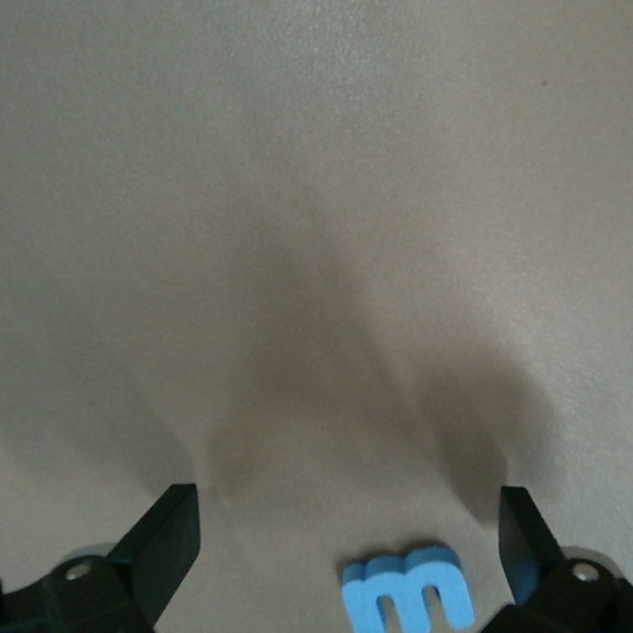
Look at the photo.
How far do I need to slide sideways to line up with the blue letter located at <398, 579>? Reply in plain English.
My estimate is 0.6 inches right.
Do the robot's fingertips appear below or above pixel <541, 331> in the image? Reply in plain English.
In the image, the robot's fingertips are below pixel <541, 331>.
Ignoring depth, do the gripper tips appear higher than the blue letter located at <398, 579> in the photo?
Yes.
